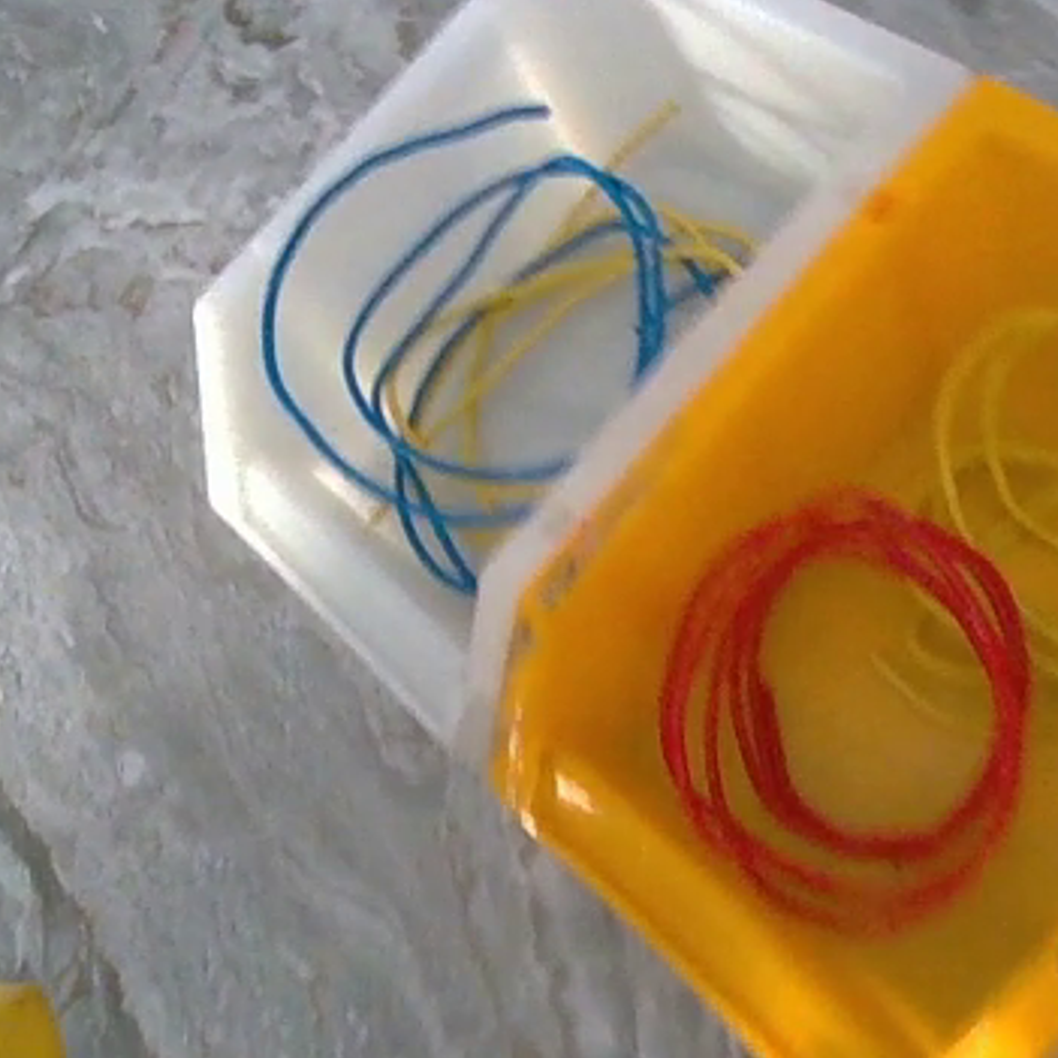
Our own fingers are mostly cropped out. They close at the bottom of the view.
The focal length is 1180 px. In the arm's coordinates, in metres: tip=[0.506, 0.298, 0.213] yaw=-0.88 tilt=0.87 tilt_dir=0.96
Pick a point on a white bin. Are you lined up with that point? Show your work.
White bin: at (607, 16)
Spot straight below the gripper: (848, 1047)
Error right in the image ~ -0.032 m
Error up in the image ~ 0.245 m
Image right, in the arm's axes = (cos(yaw), sin(yaw)) = (cos(-0.88), sin(-0.88)) = (0.637, -0.771)
Image up, in the arm's axes = (-sin(yaw), cos(yaw)) = (0.771, 0.637)
Move = error right * image right + error up * image up = -0.032 * (0.637, -0.771) + 0.245 * (0.771, 0.637) = (0.169, 0.181) m
Target = tip + move = (0.506, 0.298) + (0.169, 0.181) = (0.675, 0.479) m
Distance to move = sqrt(0.169**2 + 0.181**2) = 0.248 m
Lined up (within 0.02 m)? 0.248 >= 0.02, so no
